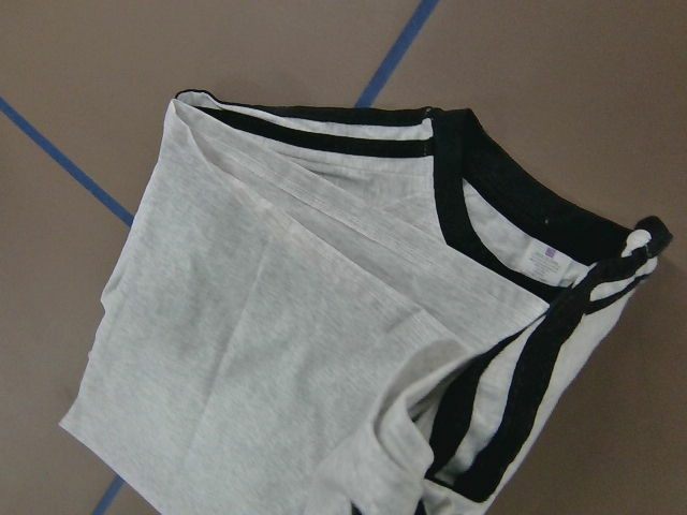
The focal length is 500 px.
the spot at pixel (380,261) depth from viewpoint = 13.0 inches
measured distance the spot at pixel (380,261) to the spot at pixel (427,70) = 5.0 inches
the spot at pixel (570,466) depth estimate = 12.1 inches
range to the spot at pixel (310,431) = 14.4 inches
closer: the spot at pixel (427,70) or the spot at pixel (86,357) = The spot at pixel (427,70)
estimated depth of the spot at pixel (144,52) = 15.3 inches
